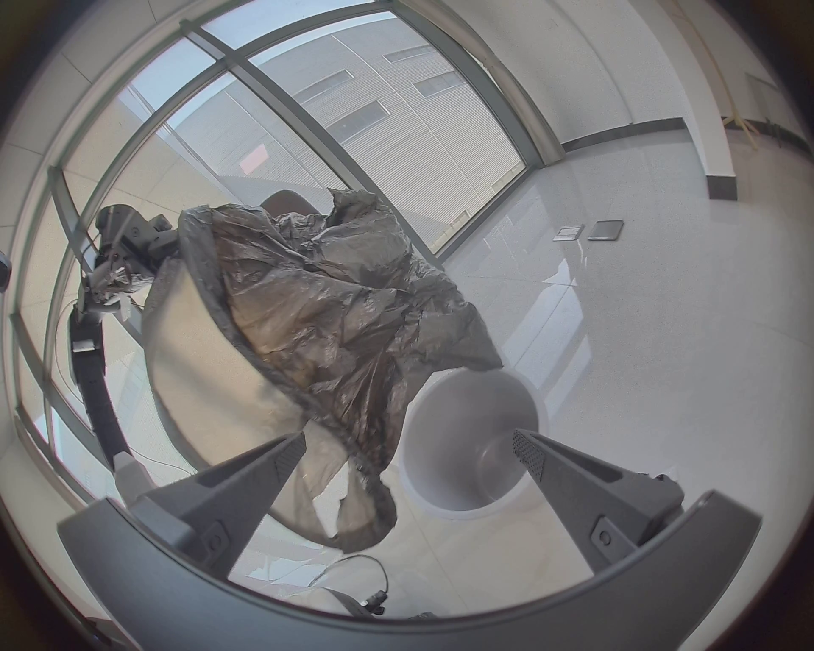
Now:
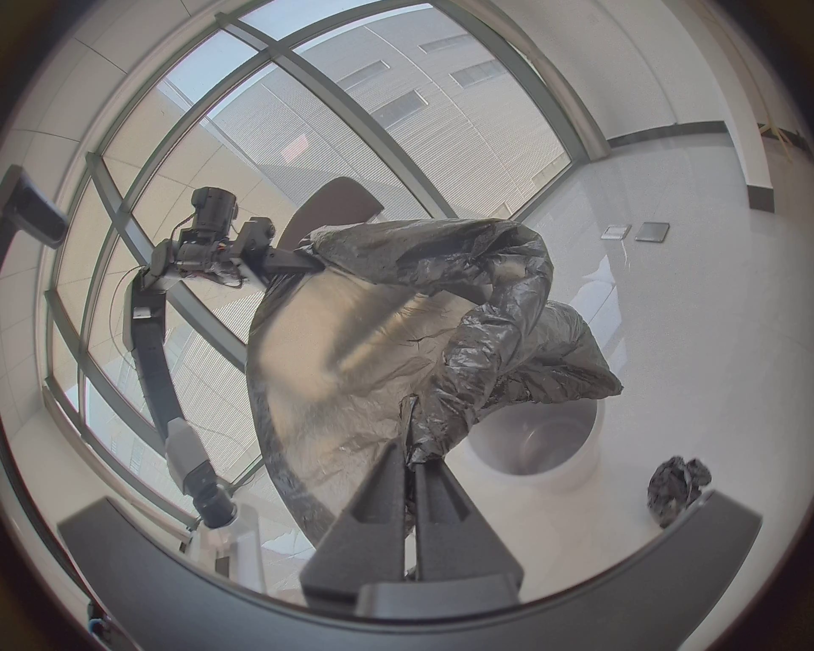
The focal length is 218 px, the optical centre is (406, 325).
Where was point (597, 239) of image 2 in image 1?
[552, 241]
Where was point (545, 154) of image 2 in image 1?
[504, 162]
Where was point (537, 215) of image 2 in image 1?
[494, 218]
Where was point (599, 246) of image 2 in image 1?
[556, 247]
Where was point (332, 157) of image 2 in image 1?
[294, 168]
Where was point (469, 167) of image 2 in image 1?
[430, 176]
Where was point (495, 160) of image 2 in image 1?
[457, 169]
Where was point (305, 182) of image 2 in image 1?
[264, 194]
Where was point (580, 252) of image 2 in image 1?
[539, 256]
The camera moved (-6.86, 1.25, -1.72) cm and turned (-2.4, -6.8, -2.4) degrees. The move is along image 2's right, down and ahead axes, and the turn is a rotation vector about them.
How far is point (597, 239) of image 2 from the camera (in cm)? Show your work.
In image 1: (552, 241)
Lens distortion: too large to triangulate
Depth by eye ≈ 70.0 cm
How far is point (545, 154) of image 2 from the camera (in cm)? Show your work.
In image 1: (504, 162)
Lens distortion: too large to triangulate
Depth by eye ≈ 128.8 cm
